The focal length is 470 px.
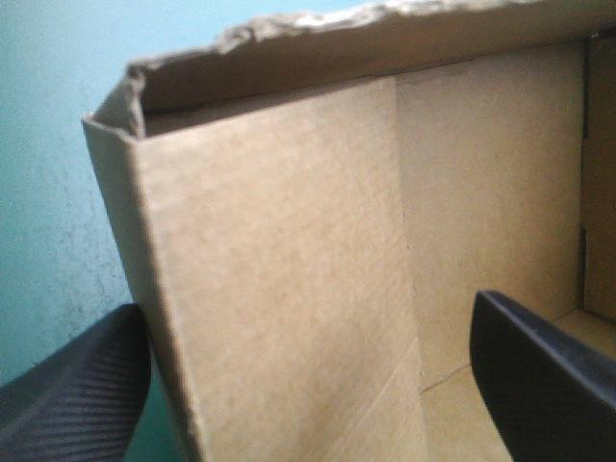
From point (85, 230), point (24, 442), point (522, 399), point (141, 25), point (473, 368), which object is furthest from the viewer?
point (141, 25)

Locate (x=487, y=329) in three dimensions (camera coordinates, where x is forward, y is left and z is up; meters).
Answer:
(0.109, -0.042, -0.028)

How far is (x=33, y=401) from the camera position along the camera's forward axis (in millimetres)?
76

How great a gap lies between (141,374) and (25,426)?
4.3cm

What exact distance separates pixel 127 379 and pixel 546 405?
0.278 ft

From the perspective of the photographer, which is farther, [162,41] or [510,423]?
[162,41]

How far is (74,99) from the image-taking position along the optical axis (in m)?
0.410

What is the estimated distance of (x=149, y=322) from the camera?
111 mm

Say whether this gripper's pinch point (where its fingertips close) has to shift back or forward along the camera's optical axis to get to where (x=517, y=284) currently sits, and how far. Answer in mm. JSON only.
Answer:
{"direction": "forward", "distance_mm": 177}

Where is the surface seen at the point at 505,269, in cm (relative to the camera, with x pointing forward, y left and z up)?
(28.9, -12.1, -3.7)

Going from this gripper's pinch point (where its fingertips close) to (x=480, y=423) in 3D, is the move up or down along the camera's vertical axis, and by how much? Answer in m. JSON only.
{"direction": "down", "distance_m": 0.081}

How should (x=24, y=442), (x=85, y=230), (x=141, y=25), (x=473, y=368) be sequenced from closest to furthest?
(x=24, y=442) → (x=473, y=368) → (x=85, y=230) → (x=141, y=25)

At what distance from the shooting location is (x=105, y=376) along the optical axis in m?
0.096

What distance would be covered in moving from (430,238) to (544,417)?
0.552 feet

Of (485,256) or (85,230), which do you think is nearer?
(485,256)

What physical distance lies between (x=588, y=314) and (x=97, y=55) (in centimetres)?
44.6

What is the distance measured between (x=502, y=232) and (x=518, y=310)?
0.190 metres

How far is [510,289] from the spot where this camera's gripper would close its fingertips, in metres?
0.216

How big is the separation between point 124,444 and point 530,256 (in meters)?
0.266

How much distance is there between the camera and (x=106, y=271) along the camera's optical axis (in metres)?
0.362

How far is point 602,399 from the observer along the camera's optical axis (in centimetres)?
7.1

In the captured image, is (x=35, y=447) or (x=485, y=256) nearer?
(x=35, y=447)

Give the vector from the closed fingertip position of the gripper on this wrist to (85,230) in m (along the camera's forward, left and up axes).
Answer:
(0.249, 0.170, 0.014)

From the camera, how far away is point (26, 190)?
0.366 metres

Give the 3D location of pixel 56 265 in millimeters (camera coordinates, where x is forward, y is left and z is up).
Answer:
(352, 181, -43)

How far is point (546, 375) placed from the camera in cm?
8.7

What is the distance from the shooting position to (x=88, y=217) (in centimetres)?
37.4
